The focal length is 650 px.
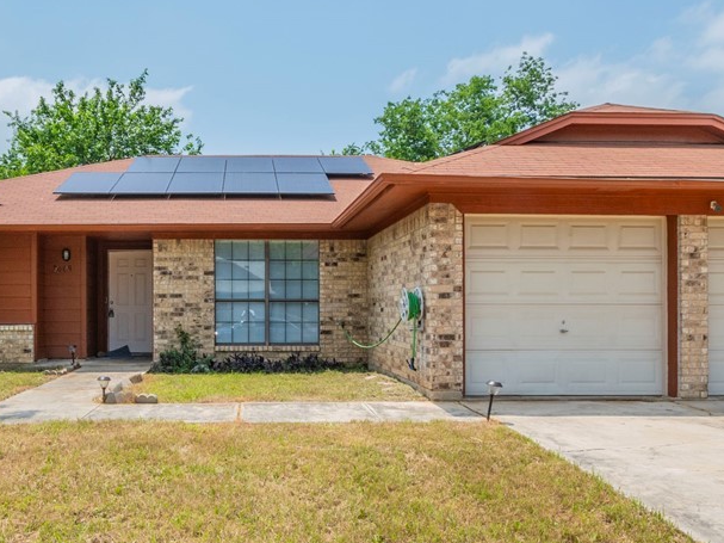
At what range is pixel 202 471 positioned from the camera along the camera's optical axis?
4801 mm

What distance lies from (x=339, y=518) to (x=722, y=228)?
695 cm

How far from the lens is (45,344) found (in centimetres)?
1287

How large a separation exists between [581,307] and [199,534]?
19.8ft

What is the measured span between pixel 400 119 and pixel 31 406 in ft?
78.8

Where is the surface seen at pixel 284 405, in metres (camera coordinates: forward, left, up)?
(7.77, 0.89, -1.57)

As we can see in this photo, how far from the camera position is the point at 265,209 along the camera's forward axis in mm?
12546

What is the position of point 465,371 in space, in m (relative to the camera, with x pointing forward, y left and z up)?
(8.28, -1.34, -1.28)

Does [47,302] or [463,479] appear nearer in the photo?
[463,479]

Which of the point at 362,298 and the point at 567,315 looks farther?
the point at 362,298

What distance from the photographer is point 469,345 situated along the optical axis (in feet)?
27.3

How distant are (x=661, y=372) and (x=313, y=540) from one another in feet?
20.8

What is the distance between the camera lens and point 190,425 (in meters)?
6.46

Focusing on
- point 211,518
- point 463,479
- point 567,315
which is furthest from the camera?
point 567,315

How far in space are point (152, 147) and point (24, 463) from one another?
1024 inches

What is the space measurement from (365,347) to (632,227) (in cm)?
526

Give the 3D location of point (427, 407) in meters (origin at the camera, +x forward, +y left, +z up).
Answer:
(7.63, -0.78, -1.59)

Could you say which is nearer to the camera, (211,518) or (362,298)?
(211,518)

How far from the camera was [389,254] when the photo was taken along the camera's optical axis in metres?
10.6

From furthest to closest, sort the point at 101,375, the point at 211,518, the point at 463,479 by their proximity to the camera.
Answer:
the point at 101,375 > the point at 463,479 > the point at 211,518

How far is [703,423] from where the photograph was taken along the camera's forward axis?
22.0ft

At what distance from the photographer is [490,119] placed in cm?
2909

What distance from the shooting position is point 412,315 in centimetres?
842
